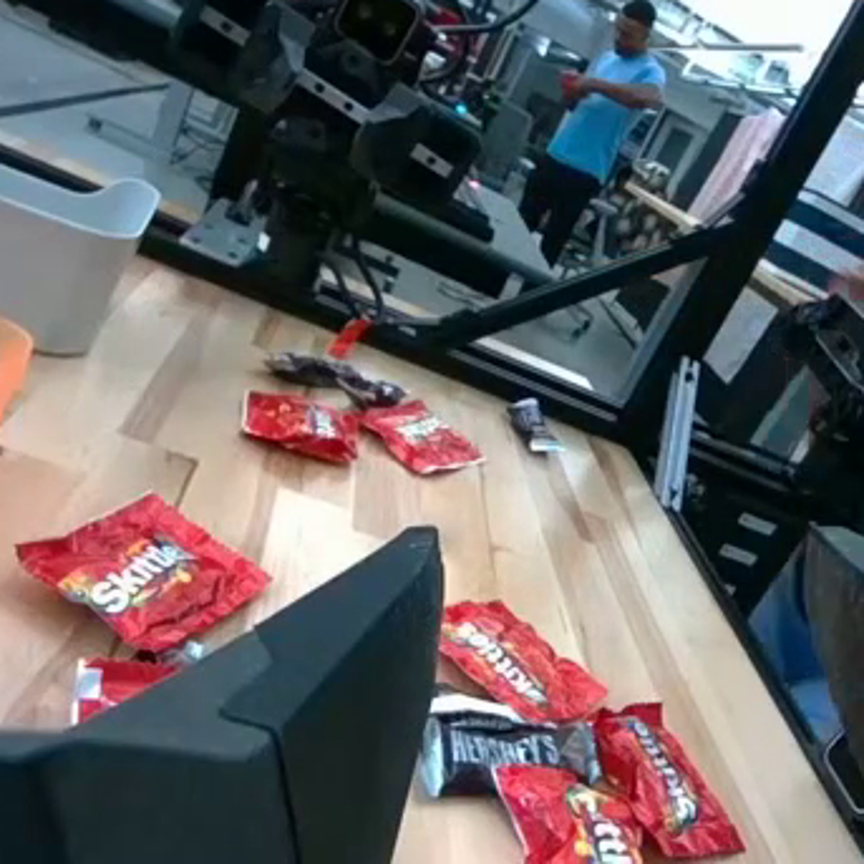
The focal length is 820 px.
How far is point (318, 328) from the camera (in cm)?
68.8
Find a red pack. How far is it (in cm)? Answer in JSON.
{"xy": [139, 565], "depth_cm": 32.7}
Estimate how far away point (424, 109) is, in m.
0.506
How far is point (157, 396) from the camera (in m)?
0.473
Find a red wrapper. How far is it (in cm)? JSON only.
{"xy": [573, 822], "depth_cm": 31.1}
